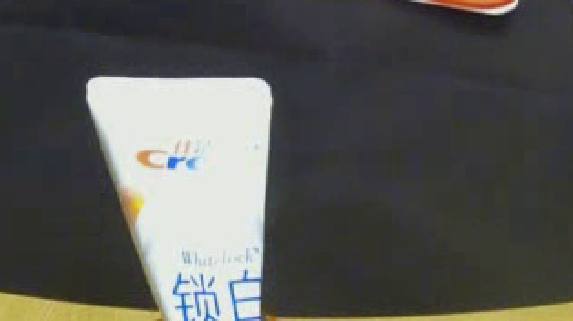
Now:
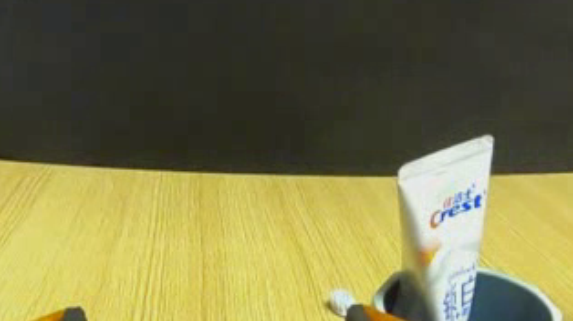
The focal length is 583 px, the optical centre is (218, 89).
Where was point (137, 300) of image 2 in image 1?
out of view
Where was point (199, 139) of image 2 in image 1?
[88, 274]
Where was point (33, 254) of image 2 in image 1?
out of view
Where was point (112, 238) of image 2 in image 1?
out of view
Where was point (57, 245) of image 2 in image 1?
out of view
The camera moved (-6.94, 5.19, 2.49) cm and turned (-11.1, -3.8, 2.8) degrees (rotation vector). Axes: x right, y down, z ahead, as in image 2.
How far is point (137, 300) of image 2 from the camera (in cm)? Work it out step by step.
In image 1: out of view, so can't triangulate
Estimated depth: about 35.9 cm
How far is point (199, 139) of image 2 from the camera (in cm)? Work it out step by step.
In image 1: (88, 274)
Lens distortion: too large to triangulate
Estimated depth: about 58.7 cm
